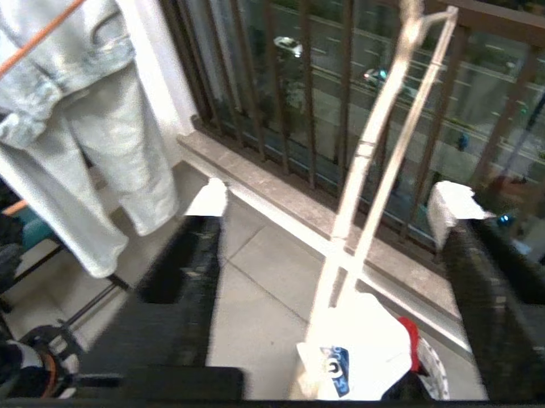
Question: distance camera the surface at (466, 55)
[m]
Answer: around 0.654m

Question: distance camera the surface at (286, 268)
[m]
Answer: around 1.550m

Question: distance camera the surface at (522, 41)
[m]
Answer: around 0.537m

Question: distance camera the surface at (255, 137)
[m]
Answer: around 1.445m

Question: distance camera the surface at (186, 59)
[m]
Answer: around 1.411m

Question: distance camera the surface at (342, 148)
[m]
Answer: around 1.089m

